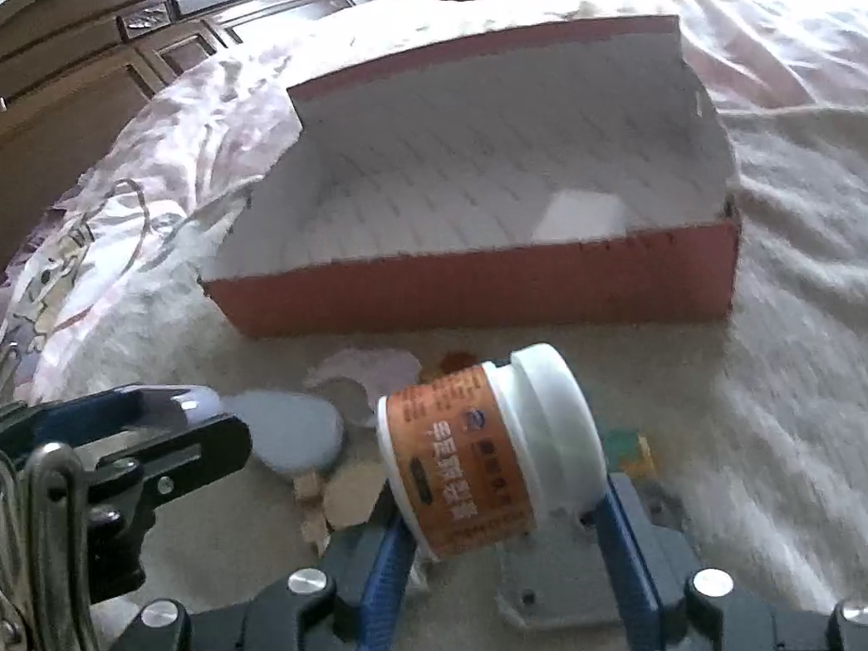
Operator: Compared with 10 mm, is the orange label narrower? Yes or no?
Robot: no
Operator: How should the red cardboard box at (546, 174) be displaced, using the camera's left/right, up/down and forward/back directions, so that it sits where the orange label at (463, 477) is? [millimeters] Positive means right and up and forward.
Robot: (-34, -136, -209)
